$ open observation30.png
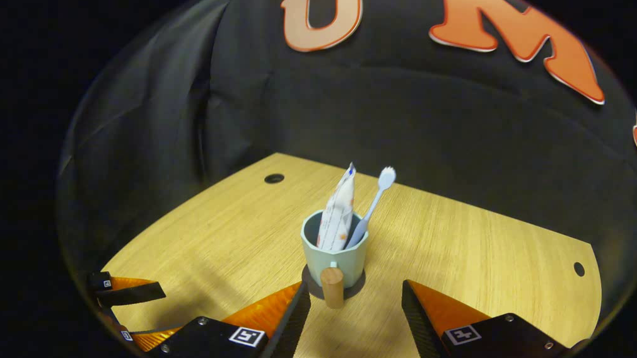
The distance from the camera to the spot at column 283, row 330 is 0.074 m.
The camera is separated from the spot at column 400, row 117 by 0.414 m.
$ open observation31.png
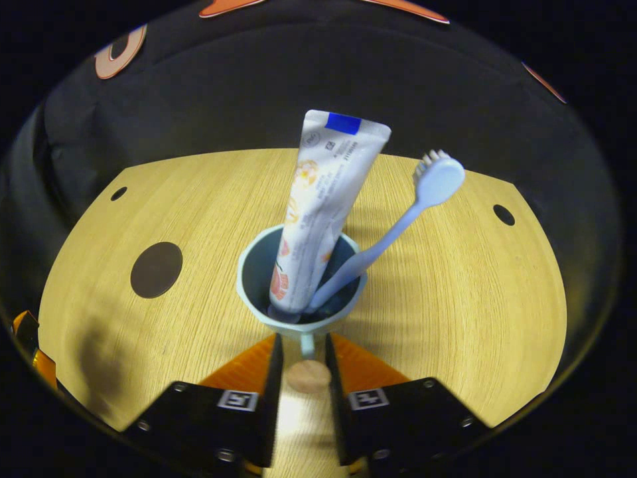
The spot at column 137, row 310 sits 0.199 m from the camera.
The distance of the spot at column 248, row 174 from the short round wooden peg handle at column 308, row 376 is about 0.388 m.
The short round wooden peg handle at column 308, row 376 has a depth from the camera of 0.096 m.
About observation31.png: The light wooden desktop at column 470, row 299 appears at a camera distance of 0.216 m.
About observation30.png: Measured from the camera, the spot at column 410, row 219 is 0.417 m away.
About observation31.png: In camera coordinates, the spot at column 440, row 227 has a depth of 0.292 m.
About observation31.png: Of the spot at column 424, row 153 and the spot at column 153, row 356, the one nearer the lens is the spot at column 153, row 356.
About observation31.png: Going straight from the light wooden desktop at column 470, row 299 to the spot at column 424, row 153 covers 0.338 m.
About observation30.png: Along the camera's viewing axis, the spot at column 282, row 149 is 0.736 m out.
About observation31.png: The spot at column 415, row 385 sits 0.064 m from the camera.
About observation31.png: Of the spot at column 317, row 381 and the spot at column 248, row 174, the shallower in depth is the spot at column 317, row 381.
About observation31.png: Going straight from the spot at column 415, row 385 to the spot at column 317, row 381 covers 0.055 m.
